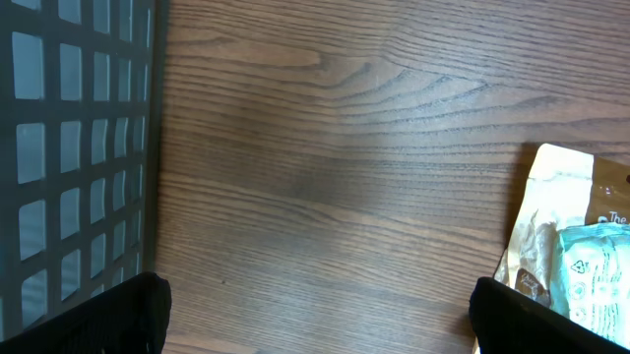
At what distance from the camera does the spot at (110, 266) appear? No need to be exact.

Around 218 millimeters

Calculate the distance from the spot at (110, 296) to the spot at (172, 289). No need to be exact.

Around 269 millimeters

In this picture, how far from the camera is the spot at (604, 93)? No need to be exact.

Around 244 millimeters

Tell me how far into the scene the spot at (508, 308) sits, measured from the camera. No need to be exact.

Around 77 millimeters

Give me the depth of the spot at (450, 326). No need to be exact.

Around 295 millimeters

